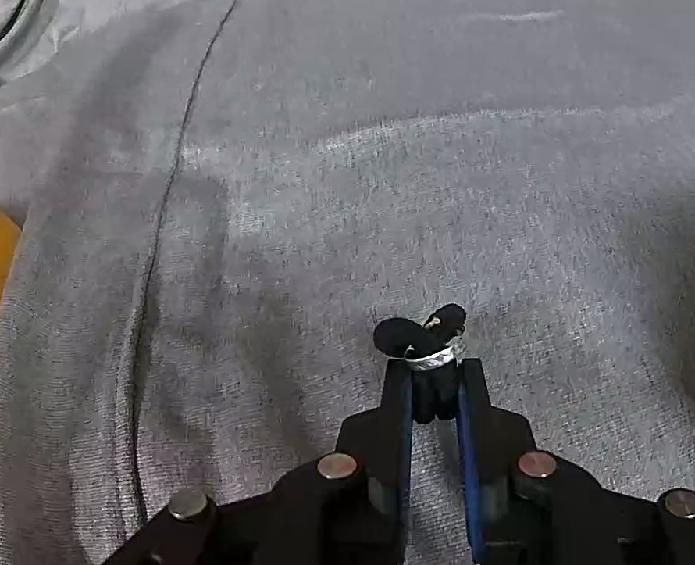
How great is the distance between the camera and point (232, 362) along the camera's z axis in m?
0.163

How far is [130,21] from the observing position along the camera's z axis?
358mm

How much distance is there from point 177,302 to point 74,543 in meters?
0.100

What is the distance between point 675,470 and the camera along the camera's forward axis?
0.375 ft

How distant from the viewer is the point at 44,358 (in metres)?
0.159

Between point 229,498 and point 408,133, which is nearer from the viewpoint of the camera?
point 229,498

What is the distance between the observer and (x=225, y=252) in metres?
0.196

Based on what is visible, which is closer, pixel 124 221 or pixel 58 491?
pixel 58 491

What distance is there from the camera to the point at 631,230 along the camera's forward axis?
0.543ft

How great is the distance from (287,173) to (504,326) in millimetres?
120

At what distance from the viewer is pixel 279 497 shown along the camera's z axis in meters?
0.076

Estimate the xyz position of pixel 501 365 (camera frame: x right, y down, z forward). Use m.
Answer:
(0.049, 0.027, 0.146)

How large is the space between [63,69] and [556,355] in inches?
15.95

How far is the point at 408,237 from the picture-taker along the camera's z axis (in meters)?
0.183

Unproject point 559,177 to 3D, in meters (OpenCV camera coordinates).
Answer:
(0.089, -0.044, 0.186)

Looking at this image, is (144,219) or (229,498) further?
(144,219)

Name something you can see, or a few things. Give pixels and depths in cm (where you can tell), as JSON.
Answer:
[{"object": "grey cloth", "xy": [428, 105], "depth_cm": 22.5}, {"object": "small black ring holder", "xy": [428, 395]}]

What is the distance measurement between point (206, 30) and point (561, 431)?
1.129 ft
